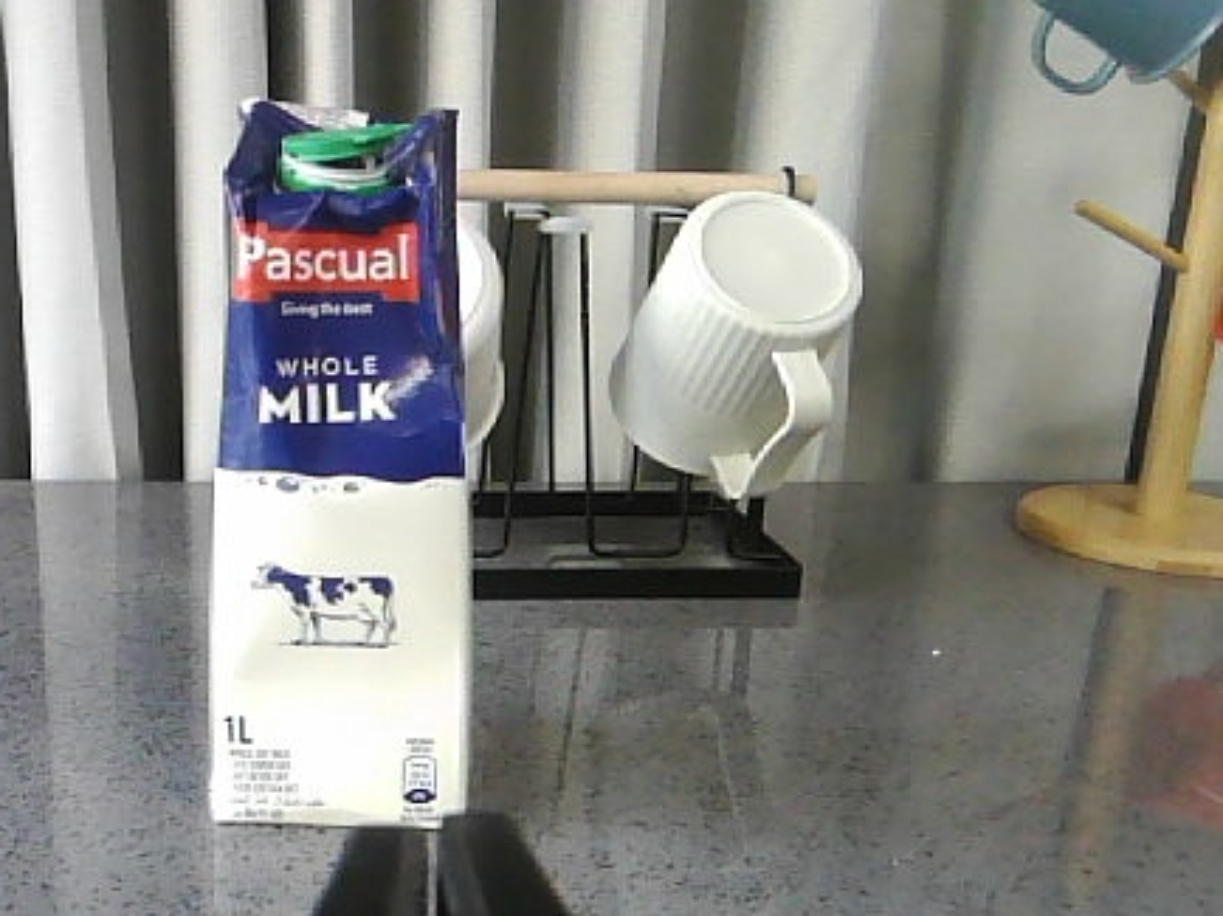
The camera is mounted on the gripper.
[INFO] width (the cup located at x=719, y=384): 3.3 in
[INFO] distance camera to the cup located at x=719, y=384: 21.9 in
